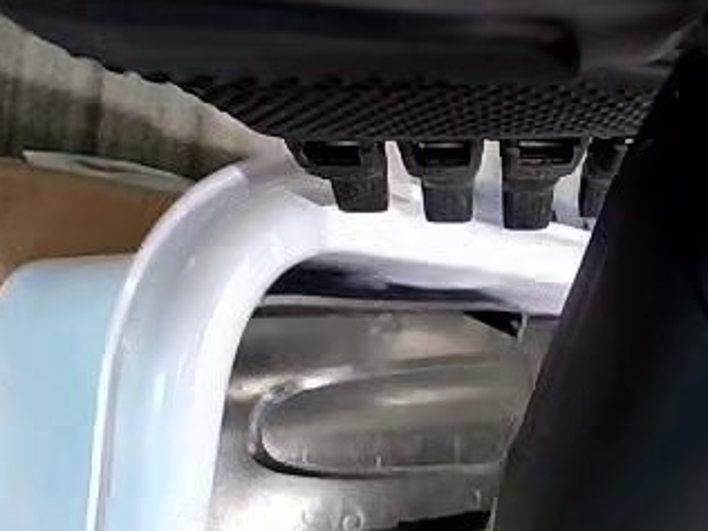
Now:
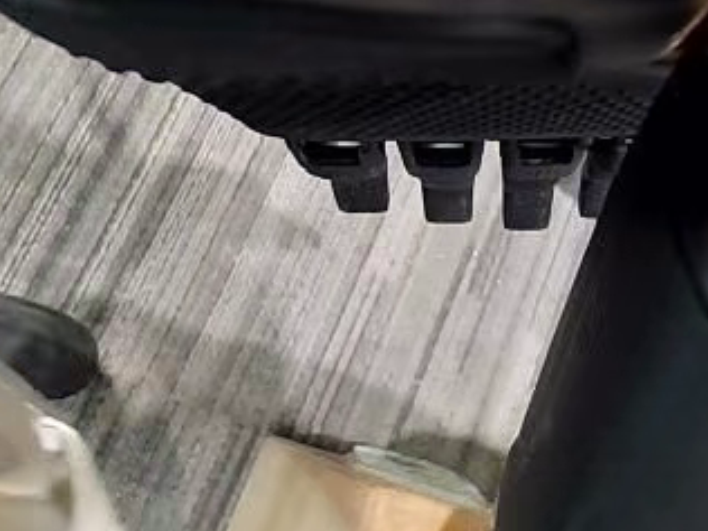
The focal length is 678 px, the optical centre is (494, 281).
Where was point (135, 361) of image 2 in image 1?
out of view
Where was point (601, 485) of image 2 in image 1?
on the gripper
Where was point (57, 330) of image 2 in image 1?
out of view
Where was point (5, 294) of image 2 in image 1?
out of view
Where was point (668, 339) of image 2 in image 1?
on the gripper
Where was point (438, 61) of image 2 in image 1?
on the gripper
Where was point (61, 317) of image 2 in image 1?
out of view
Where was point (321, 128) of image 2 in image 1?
on the gripper
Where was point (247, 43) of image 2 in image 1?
on the gripper
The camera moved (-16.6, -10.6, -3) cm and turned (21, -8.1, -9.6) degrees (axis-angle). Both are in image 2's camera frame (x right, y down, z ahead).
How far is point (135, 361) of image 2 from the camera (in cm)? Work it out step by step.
In image 1: out of view, so can't triangulate
Depth ≈ 50.5 cm
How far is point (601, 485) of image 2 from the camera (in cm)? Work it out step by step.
In image 1: it moves with the camera, so can't triangulate
Depth ≈ 7.6 cm
